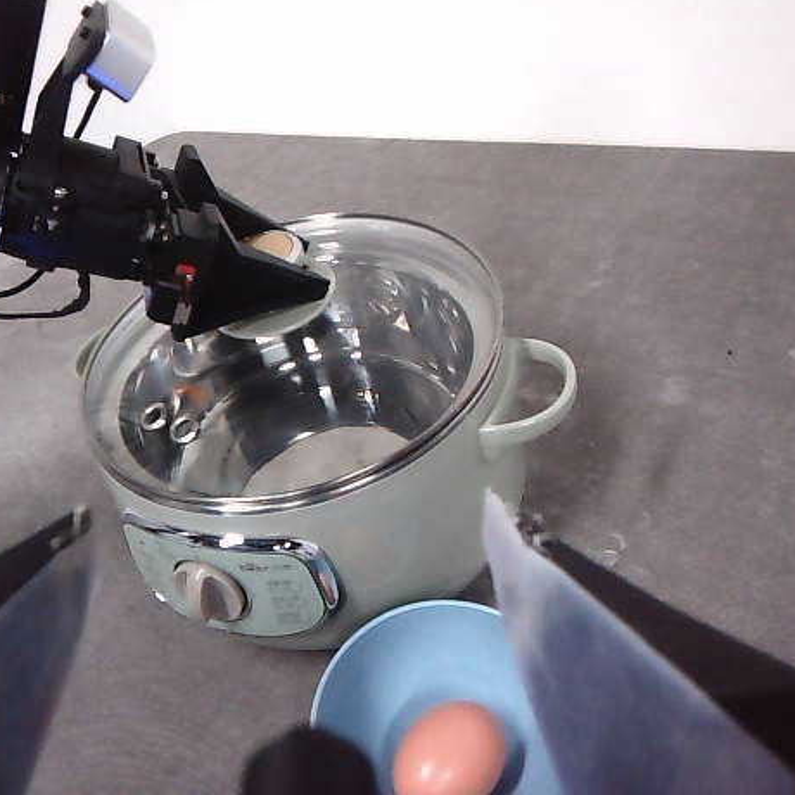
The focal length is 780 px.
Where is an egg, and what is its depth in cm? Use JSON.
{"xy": [450, 752], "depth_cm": 34.6}
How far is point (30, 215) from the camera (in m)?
0.33
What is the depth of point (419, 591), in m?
0.40
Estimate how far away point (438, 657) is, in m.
0.39
